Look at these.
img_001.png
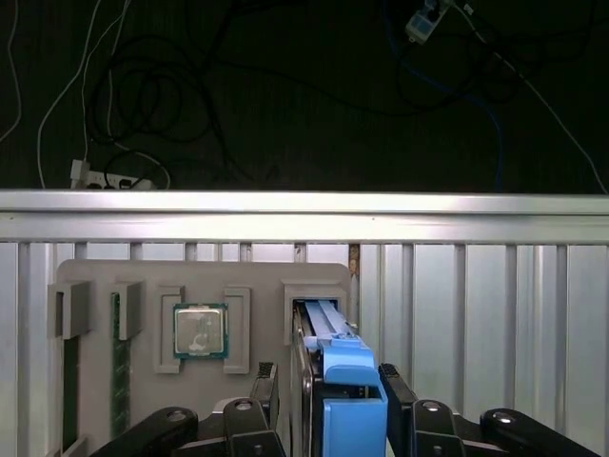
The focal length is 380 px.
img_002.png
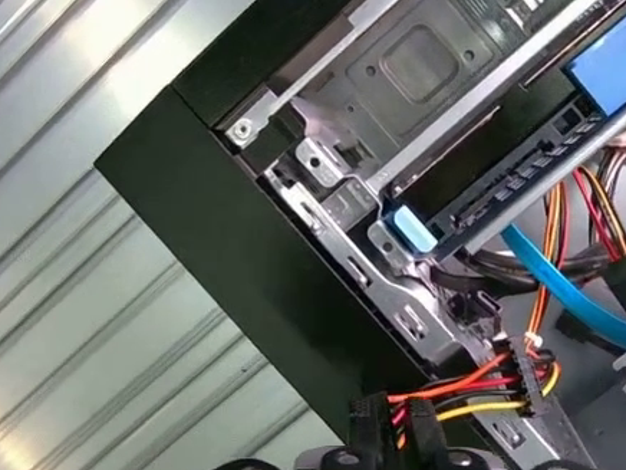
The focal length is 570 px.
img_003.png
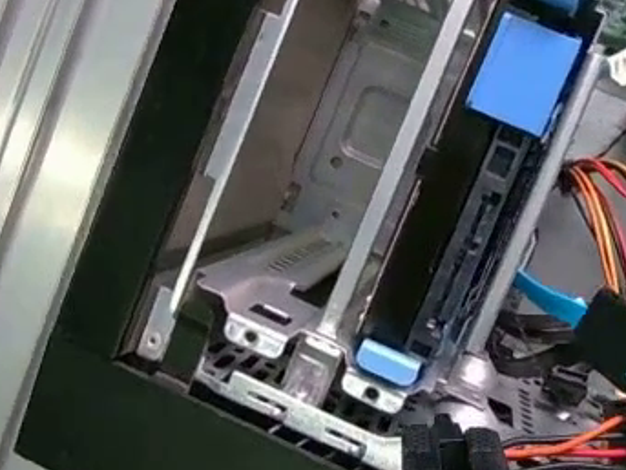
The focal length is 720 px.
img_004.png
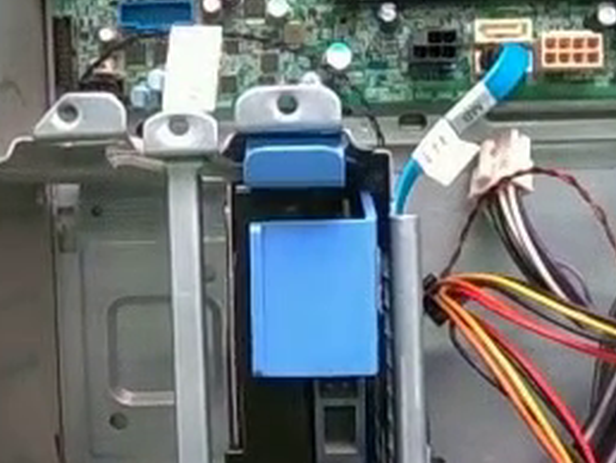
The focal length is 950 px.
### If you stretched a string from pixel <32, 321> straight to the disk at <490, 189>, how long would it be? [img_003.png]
Approximately 298 mm.

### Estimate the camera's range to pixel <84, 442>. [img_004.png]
The depth is 313 mm.

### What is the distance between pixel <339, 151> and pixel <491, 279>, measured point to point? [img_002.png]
Estimated: 104 mm.

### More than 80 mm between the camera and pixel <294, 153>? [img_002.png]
Yes

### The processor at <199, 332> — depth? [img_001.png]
Close to 252 mm.

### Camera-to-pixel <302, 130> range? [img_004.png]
Maybe 155 mm.

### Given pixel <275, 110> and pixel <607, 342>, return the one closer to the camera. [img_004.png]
Pixel <275, 110> is in front.

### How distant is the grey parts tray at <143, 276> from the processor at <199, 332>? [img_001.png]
That's roughly 56 mm.

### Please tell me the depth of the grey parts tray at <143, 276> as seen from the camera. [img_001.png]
Depth: 260 mm.

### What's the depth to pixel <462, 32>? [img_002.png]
Maybe 313 mm.

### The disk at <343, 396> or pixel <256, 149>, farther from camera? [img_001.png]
That would be pixel <256, 149>.

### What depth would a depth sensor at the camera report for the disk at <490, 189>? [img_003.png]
I'd estimate 185 mm.

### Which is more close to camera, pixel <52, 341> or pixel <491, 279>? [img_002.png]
Pixel <491, 279>, by the look of it.

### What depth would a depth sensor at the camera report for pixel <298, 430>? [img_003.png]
It's about 191 mm away.

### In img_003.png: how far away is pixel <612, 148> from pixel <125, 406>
It comes to 232 mm.

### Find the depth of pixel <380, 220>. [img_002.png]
Depth: 185 mm.

